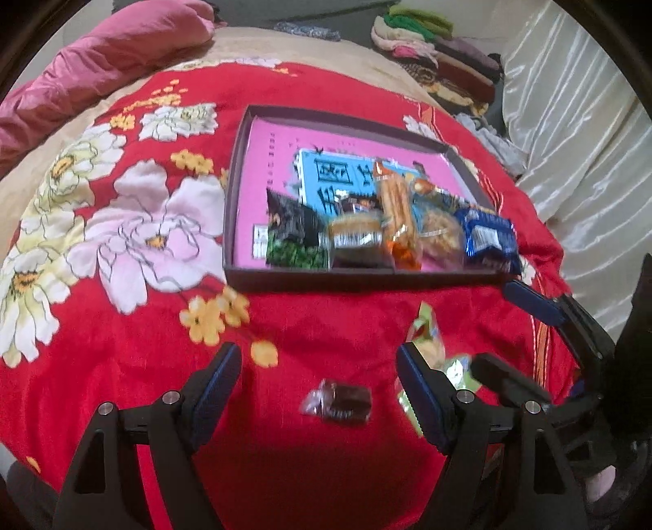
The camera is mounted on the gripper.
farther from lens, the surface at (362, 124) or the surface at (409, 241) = The surface at (362, 124)
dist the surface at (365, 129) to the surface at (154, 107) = 0.297 meters
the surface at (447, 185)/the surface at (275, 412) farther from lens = The surface at (447, 185)
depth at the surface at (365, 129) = 0.291 meters
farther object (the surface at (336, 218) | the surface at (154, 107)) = The surface at (154, 107)
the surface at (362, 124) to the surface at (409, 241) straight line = 0.208 meters
